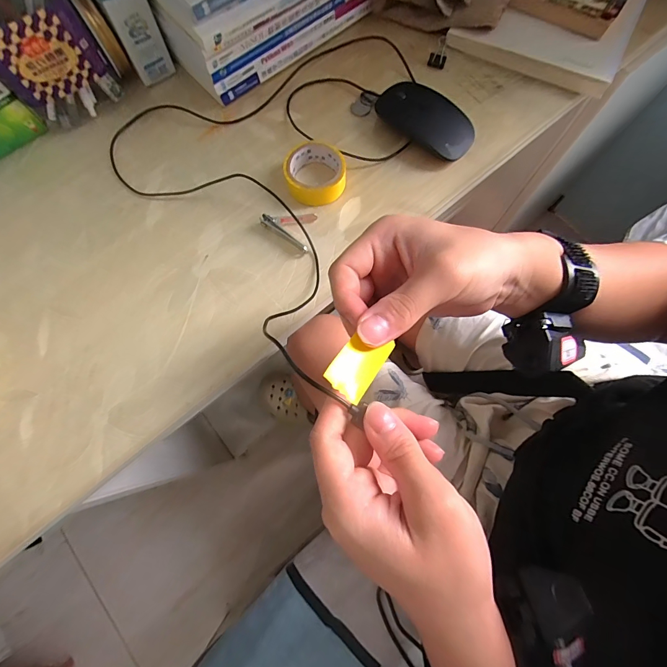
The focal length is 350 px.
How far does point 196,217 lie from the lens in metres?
0.358

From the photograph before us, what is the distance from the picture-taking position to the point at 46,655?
34.21 inches

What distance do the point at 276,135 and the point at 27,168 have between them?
274 millimetres

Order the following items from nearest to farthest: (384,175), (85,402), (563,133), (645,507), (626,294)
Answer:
1. (645,507)
2. (626,294)
3. (85,402)
4. (384,175)
5. (563,133)

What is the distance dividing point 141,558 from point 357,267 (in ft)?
3.434

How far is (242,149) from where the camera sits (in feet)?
1.244

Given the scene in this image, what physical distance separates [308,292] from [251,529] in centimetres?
94.6

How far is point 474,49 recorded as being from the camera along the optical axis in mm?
408

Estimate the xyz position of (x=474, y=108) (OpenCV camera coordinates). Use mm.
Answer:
(160, -255, 393)

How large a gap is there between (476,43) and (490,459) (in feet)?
1.570

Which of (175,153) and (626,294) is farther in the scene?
(175,153)

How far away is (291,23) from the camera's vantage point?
1.215 feet

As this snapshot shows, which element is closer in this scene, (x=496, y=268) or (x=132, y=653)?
(x=496, y=268)

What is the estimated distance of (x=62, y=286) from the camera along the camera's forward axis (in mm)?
341

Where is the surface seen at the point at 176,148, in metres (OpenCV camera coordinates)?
(-0.171, -0.202, 0.378)

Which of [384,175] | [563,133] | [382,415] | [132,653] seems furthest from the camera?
[132,653]

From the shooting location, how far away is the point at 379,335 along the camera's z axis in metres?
0.182

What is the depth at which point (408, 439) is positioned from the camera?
18.6 cm

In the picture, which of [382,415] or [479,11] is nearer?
[382,415]

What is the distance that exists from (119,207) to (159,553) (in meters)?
0.911

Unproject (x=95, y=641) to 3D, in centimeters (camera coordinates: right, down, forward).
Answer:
(-58.9, 76.1, 85.6)

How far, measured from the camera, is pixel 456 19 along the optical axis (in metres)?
0.399

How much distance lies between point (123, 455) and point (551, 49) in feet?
2.001
